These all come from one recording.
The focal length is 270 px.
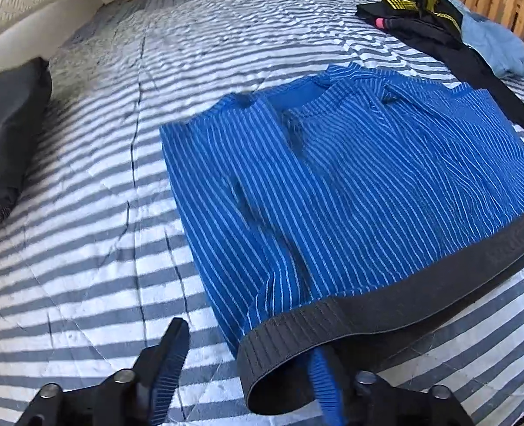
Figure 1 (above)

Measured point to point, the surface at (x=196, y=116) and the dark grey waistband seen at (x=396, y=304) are 0.223 metres apart.
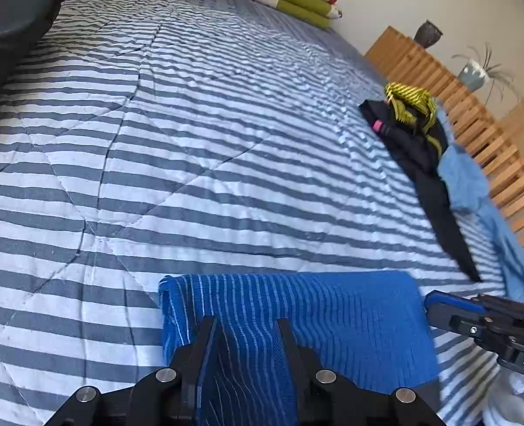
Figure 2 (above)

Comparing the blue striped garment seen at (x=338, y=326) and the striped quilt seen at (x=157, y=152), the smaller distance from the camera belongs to the blue striped garment.
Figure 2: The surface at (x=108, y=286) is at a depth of 0.132 metres.
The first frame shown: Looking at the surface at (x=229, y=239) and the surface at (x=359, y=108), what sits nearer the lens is the surface at (x=229, y=239).
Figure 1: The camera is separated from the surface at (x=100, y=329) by 0.142 metres.
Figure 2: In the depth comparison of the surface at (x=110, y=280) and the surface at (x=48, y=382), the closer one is the surface at (x=48, y=382).
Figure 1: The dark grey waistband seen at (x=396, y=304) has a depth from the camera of 0.126 metres.
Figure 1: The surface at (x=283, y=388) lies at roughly 0.110 metres from the camera.
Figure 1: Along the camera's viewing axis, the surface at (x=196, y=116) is 0.238 metres out.
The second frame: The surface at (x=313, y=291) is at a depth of 0.163 metres.
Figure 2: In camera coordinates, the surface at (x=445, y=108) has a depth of 0.863 metres.
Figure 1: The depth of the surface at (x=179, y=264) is 0.164 metres.
